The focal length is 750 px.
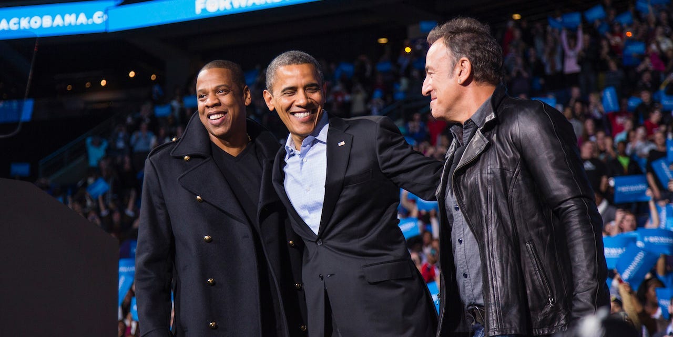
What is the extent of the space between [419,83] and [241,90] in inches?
414

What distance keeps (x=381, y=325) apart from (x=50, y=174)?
15.5 meters

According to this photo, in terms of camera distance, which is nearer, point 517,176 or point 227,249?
point 517,176

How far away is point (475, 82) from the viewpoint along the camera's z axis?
2.18 m

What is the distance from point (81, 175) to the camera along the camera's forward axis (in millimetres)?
16391

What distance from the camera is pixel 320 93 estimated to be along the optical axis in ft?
8.77

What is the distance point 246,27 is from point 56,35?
4258 mm

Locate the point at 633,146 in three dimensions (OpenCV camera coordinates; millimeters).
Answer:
(3259, -245, 8273)

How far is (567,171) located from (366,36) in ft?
50.8

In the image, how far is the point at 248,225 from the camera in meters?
2.68

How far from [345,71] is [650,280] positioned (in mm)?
10032

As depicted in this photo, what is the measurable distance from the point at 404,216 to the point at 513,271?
22.3ft

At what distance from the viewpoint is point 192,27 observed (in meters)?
16.2

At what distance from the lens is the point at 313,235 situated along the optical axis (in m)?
2.55

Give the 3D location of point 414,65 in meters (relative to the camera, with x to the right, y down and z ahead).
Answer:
(1.42, -1.88, 13.70)

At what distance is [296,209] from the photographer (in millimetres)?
2615

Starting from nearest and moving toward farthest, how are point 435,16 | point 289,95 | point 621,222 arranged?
point 289,95 → point 621,222 → point 435,16

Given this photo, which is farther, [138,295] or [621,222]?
[621,222]

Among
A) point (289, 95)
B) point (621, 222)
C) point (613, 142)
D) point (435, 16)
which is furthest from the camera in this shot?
point (435, 16)

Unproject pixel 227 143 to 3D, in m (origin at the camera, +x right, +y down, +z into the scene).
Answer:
(-0.42, -0.10, 2.89)

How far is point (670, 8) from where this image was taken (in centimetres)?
1059

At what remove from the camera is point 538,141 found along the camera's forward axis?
6.32 ft

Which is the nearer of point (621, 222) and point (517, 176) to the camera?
point (517, 176)
